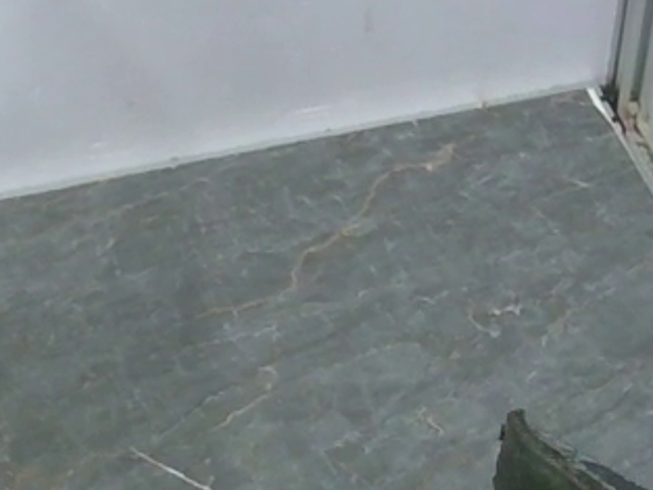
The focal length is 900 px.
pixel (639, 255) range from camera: 658mm.
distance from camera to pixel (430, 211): 715mm.
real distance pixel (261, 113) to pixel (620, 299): 343mm.
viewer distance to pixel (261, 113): 803mm.
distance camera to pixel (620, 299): 633mm.
